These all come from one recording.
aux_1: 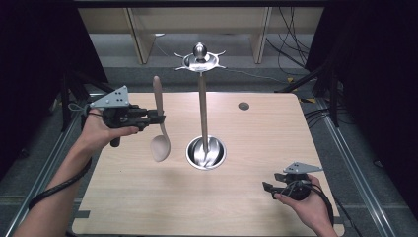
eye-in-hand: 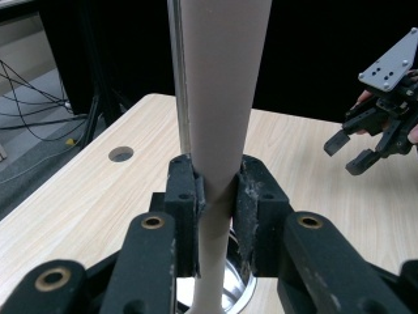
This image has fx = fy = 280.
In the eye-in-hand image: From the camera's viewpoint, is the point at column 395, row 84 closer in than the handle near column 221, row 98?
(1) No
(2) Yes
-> 1
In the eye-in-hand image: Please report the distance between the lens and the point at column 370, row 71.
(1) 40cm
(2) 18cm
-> 1
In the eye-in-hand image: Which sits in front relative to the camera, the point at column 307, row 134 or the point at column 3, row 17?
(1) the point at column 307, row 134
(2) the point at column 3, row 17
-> 1
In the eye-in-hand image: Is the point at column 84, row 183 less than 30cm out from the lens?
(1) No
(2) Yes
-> 1
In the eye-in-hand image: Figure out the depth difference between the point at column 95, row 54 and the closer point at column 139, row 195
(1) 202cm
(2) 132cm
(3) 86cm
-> 3
